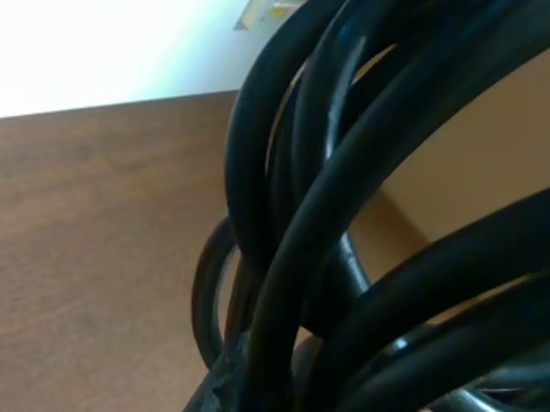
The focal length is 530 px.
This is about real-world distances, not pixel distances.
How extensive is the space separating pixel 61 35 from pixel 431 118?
1.894 ft

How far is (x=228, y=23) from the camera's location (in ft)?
2.376

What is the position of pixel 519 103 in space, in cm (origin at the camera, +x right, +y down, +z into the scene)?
(36.3, -15.2, 75.7)

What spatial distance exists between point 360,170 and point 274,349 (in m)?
0.031

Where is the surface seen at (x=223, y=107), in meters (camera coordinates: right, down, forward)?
(-0.080, -0.157, 0.836)

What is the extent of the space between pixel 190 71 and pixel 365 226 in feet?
1.156

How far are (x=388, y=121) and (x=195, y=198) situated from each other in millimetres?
621

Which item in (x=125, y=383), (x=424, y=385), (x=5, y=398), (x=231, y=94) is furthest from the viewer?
(x=231, y=94)

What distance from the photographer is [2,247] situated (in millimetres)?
515

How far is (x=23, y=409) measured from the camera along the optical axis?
1.444 ft

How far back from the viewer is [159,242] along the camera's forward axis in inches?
23.99

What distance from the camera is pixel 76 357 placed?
485mm

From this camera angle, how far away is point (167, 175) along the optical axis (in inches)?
26.88

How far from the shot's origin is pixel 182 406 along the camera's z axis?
1.649 ft

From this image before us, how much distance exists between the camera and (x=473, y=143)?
2.668 ft

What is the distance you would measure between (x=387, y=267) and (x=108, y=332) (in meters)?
0.424

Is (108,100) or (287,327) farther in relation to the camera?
(108,100)

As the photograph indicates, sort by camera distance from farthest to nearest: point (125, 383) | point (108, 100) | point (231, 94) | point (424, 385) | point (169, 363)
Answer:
point (231, 94), point (108, 100), point (169, 363), point (125, 383), point (424, 385)

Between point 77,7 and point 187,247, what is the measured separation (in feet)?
0.931

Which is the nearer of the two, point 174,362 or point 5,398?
point 5,398

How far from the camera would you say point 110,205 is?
60.9 centimetres

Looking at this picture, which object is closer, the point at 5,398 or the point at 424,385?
the point at 424,385

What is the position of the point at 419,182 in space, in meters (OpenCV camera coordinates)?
(0.245, -0.041, 0.884)
